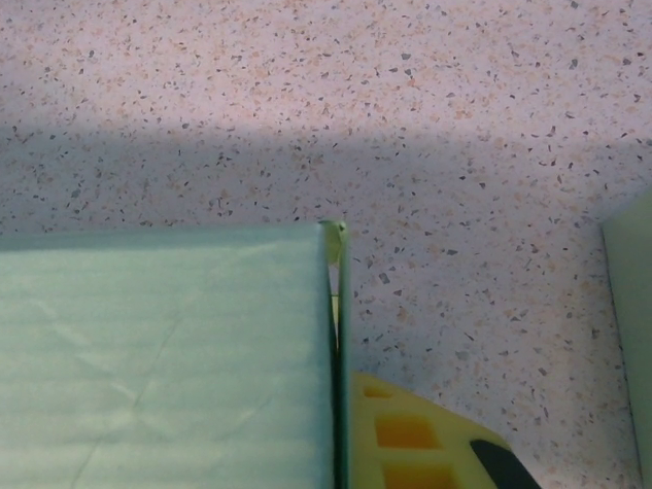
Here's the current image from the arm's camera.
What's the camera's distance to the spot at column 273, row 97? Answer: 19.3 centimetres
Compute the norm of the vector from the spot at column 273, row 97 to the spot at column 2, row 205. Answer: 14.6 centimetres
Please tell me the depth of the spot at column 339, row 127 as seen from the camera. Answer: 18.2 centimetres
